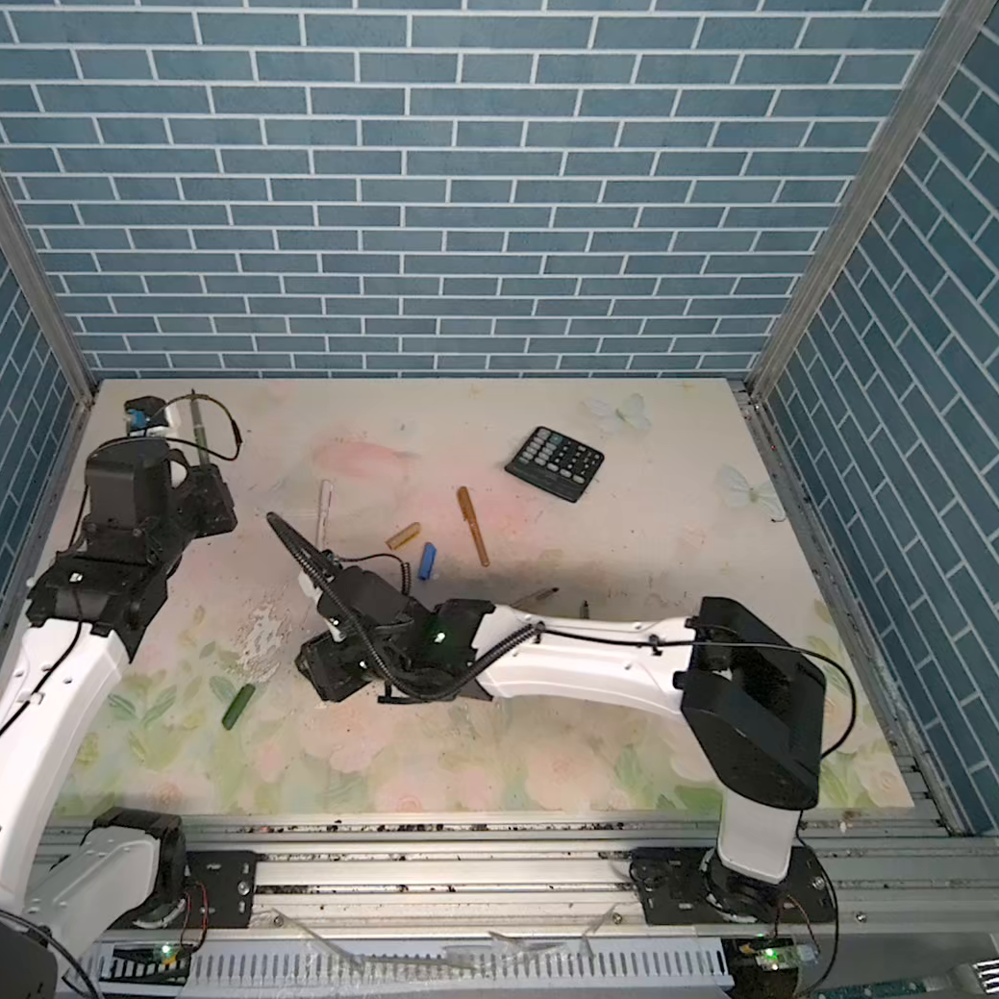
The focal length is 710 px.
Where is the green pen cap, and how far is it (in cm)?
(232, 711), 87.1 cm
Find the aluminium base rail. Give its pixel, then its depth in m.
(265, 911), 0.740 m
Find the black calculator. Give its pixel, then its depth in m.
(561, 464), 1.100 m
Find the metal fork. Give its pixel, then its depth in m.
(819, 994), 0.688 m
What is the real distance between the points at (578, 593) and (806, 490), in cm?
46.6
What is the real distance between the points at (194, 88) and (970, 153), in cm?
92.8
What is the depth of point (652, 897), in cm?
74.3
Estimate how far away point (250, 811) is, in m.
0.810
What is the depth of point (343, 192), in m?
0.995
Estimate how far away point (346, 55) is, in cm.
85.3
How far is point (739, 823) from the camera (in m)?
0.589
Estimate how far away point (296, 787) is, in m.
0.824
